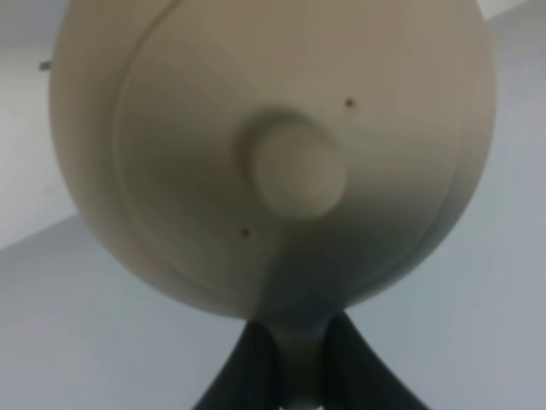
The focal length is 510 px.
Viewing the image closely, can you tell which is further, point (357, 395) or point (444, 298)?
point (444, 298)

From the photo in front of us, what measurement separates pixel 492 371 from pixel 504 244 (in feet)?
0.307

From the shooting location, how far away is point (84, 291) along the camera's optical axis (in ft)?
1.348

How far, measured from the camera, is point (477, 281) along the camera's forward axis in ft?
1.247

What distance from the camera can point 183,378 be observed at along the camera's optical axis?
405 mm

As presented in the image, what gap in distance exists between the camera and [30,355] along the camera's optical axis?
409mm

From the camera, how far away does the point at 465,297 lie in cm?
38.2

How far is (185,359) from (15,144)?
21.6 cm

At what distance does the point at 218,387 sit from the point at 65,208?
1.104ft

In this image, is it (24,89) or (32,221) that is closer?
(24,89)

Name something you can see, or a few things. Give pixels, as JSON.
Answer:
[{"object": "brown teapot", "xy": [274, 155]}]

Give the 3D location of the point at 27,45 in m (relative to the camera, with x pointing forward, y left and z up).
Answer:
(0.197, 0.093, 0.062)

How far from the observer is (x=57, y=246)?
41.0cm

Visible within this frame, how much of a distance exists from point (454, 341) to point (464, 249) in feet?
0.223

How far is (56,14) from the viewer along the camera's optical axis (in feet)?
0.618

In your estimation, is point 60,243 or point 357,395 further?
point 60,243

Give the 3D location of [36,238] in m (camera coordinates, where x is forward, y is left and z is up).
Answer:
(0.410, 0.185, -0.024)

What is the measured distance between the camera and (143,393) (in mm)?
405
